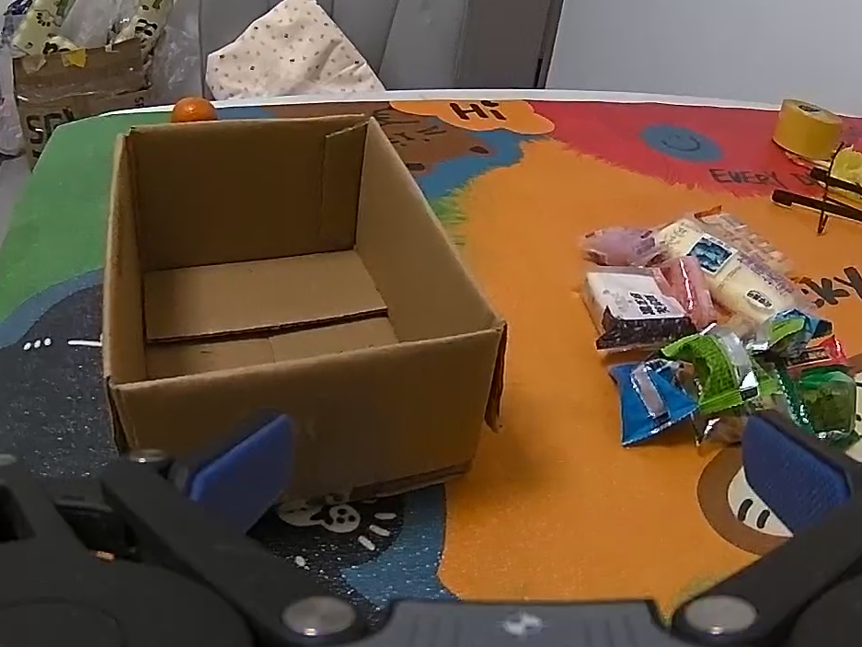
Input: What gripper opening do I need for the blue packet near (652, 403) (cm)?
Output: 3.8 cm.
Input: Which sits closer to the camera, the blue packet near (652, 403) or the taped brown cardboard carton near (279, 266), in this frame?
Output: The blue packet.
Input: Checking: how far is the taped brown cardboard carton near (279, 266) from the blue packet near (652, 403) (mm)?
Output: 246 mm.
